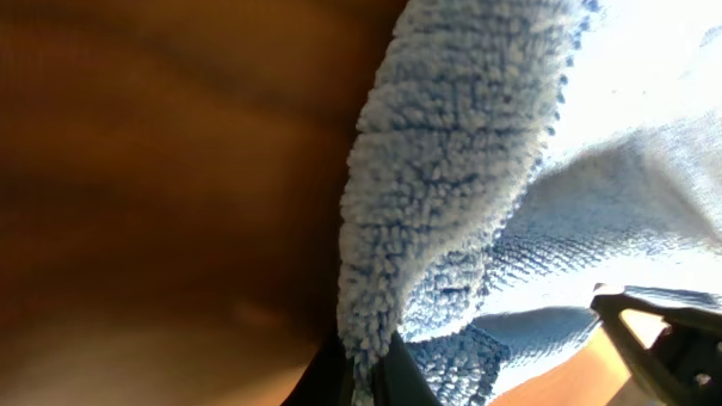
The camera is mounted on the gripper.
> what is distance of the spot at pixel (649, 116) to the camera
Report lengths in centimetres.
About 16.3 centimetres.
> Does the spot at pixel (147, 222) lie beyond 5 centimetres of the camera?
Yes.
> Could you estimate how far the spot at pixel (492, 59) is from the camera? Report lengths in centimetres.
About 9.5 centimetres.
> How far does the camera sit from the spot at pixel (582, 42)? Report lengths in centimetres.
About 11.5 centimetres.
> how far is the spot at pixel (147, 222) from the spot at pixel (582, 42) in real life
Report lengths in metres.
About 0.126 metres.
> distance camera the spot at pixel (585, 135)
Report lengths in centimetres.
About 14.3 centimetres.
